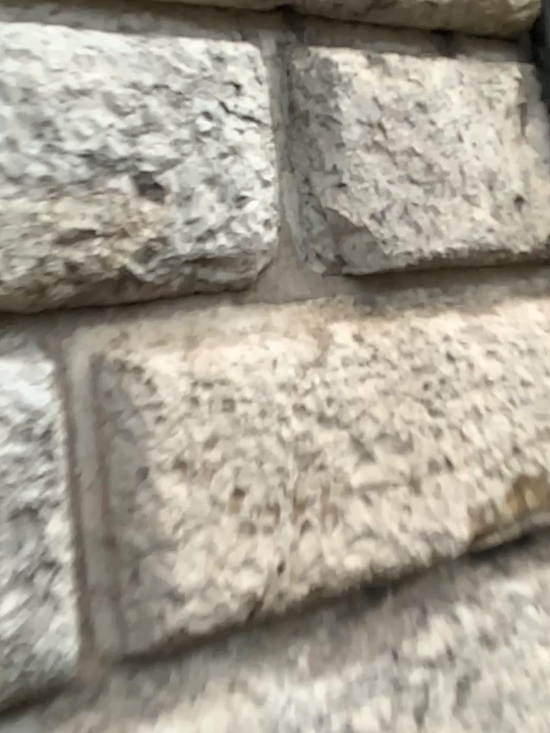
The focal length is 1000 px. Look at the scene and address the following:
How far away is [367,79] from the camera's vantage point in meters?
1.48

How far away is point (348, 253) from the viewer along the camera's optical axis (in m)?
1.51

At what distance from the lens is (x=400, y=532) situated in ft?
4.74

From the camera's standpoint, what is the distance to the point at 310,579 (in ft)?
4.54

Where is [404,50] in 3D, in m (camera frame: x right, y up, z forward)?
(0.22, 0.53, 1.65)

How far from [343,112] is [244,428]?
19.8 inches

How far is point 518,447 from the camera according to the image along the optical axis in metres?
1.63

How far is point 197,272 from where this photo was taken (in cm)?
134

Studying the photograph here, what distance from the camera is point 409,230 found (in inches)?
60.8

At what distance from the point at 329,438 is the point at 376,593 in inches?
11.2

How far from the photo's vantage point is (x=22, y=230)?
1.16m

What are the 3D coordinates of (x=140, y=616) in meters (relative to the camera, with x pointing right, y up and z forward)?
(-0.16, -0.30, 1.25)

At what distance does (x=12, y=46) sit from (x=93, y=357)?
1.28 feet

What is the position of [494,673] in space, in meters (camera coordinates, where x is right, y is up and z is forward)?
(0.33, -0.46, 1.56)

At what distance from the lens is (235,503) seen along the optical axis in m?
1.31
